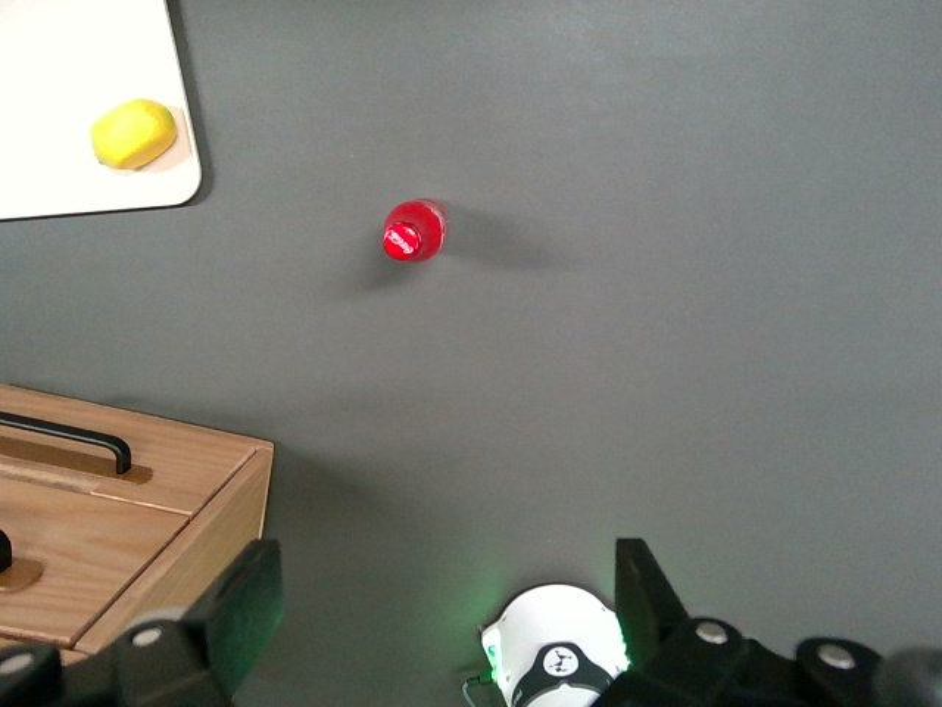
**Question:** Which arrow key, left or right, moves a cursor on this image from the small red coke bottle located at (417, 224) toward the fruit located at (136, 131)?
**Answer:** Left

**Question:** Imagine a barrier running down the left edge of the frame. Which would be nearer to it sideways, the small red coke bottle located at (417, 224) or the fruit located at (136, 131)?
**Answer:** The fruit

